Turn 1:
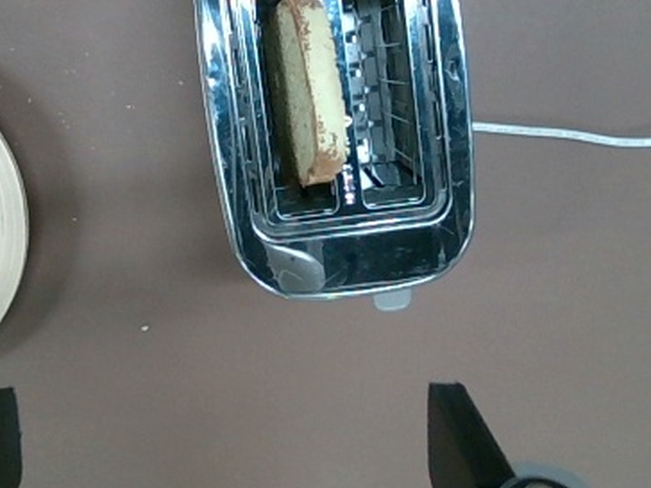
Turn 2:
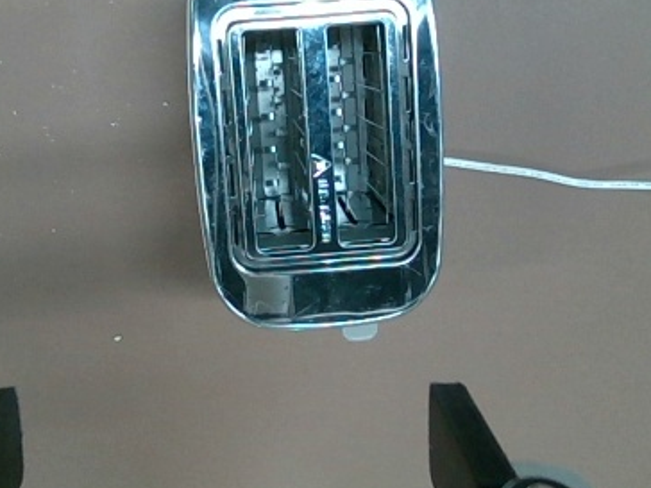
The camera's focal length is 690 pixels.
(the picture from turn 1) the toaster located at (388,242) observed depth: 17 inches
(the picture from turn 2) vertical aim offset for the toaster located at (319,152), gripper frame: Up: 1 inch
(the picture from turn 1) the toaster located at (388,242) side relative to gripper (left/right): Right
